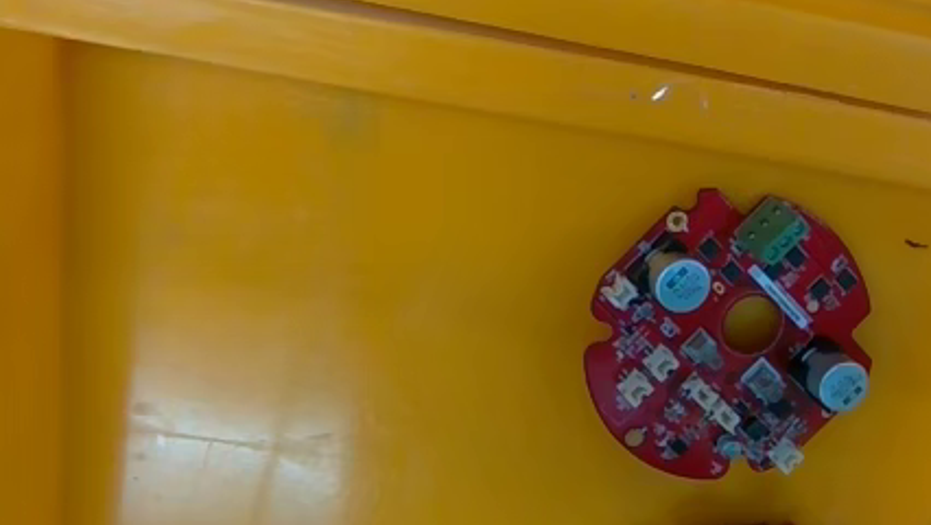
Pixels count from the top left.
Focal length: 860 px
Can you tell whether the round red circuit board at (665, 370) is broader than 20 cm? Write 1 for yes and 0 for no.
0
